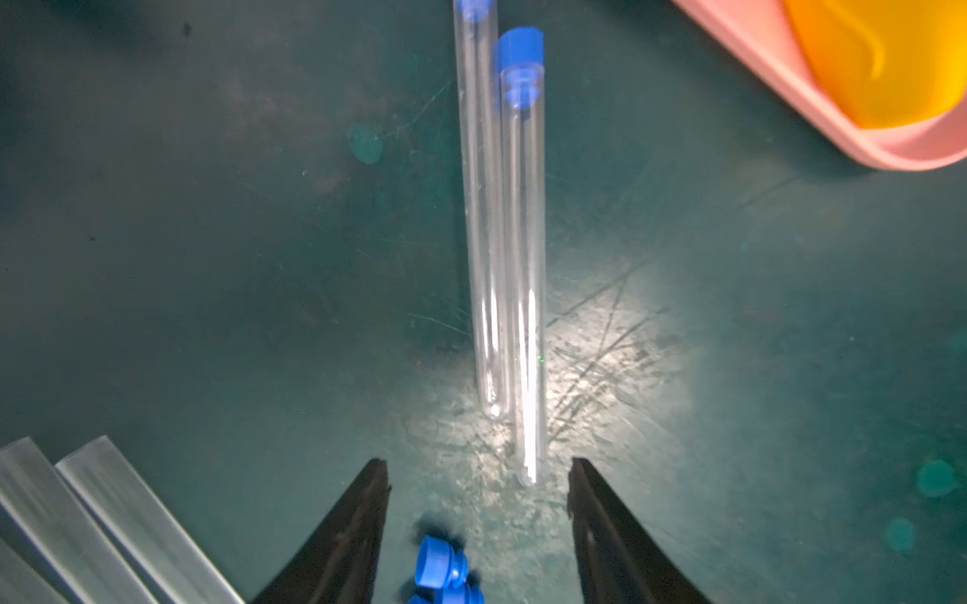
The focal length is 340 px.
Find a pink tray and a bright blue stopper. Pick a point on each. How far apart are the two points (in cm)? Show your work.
Pink tray: pixel (747, 23), depth: about 11.6 cm
Bright blue stopper: pixel (522, 43), depth: about 11.2 cm
Offset in the image plane: about 7.9 cm
Depth offset = 11.6 - 11.2 = 0.4 cm
Total distance = sqrt(offset in the image plane^2 + depth offset^2) = sqrt(7.9^2 + 0.4^2) = 7.9 cm
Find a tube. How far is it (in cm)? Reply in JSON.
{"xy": [95, 468], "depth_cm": 14.3}
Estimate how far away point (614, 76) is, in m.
0.123
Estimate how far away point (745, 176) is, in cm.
12.8
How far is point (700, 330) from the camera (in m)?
0.137
